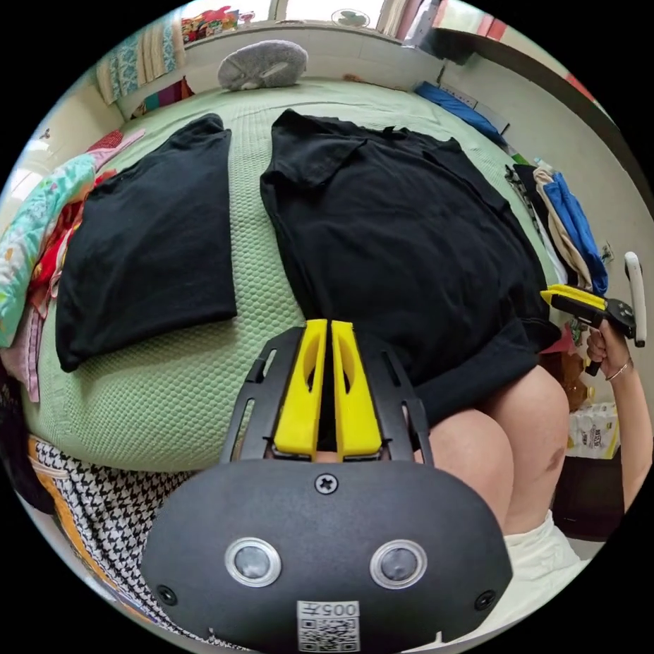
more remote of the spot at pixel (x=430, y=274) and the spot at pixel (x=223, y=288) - The spot at pixel (x=430, y=274).
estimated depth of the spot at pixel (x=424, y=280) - 240 millimeters.
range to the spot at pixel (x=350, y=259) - 241 millimeters.
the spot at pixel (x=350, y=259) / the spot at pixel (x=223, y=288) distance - 156 millimeters.
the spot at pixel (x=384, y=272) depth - 240 millimeters.
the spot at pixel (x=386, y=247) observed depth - 250 millimeters.
